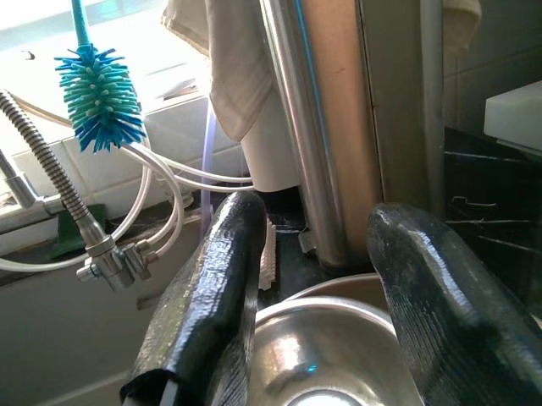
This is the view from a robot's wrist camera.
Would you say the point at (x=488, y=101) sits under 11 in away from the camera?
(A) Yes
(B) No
(B) No
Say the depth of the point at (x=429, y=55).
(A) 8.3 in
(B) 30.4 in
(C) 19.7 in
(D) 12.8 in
(A) 8.3 in
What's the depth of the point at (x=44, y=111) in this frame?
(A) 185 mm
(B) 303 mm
(B) 303 mm
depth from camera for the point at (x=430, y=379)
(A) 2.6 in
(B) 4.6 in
(A) 2.6 in
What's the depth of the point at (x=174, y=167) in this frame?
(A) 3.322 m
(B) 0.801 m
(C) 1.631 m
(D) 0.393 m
(D) 0.393 m
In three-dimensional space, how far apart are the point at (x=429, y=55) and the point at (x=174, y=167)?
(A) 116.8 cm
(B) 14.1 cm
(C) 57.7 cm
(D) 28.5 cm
(D) 28.5 cm
